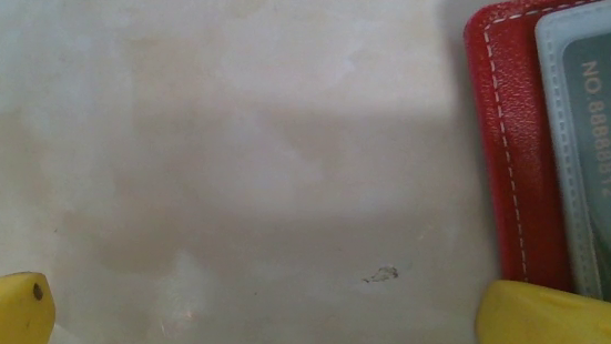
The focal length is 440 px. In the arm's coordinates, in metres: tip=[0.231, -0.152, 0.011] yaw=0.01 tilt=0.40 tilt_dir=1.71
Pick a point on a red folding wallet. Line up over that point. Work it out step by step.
Red folding wallet: at (499, 34)
Going straight down, the gripper lands at: (268, 292)
Error right in the image ≈ 0.045 m
Error up in the image ≈ 0.055 m
Image right, in the arm's axes = (cos(yaw), sin(yaw)) = (cos(0.01), sin(0.01)) = (1.000, 0.010)
Image up, in the arm's axes = (-sin(yaw), cos(yaw)) = (-0.010, 1.000)
Move = error right × image right + error up × image up = 0.045 × (1.000, 0.010) + 0.055 × (-0.010, 1.000) = (0.044, 0.055) m
Target = tip + move = (0.231, -0.152) + (0.044, 0.055) = (0.275, -0.097) m
Distance to move = √(0.044² + 0.055²) = 0.070 m
Lined up to begin with (within 0.02 m)? 0.070 ≥ 0.02, so no
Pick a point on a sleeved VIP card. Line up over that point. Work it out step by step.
Sleeved VIP card: at (580, 40)
Going straight down, the gripper lands at: (268, 292)
Error right in the image ≈ 0.058 m
Error up in the image ≈ 0.053 m
Image right, in the arm's axes = (cos(yaw), sin(yaw)) = (cos(0.01), sin(0.01)) = (1.000, 0.010)
Image up, in the arm's axes = (-sin(yaw), cos(yaw)) = (-0.010, 1.000)
Move = error right × image right + error up × image up = 0.058 × (1.000, 0.010) + 0.053 × (-0.010, 1.000) = (0.057, 0.054) m
Target = tip + move = (0.231, -0.152) + (0.057, 0.054) = (0.288, -0.098) m
Distance to move = √(0.057² + 0.054²) = 0.079 m
Lined up to begin with (within 0.02 m)? 0.079 ≥ 0.02, so no
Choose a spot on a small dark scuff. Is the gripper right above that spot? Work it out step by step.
Small dark scuff: at (386, 273)
Going straight down, the gripper lands at: (268, 292)
Error right in the image ≈ 0.025 m
Error up in the image ≈ 0.006 m
Image right, in the arm's axes = (cos(yaw), sin(yaw)) = (cos(0.01), sin(0.01)) = (1.000, 0.010)
Image up, in the arm's axes = (-sin(yaw), cos(yaw)) = (-0.010, 1.000)
Move = error right × image right + error up × image up = 0.025 × (1.000, 0.010) + 0.006 × (-0.010, 1.000) = (0.025, 0.006) m
Target = tip + move = (0.231, -0.152) + (0.025, 0.006) = (0.256, -0.146) m
Distance to move = √(0.025² + 0.006²) = 0.026 m
Lined up (within 0.02 m)? 0.026 ≥ 0.02, so no
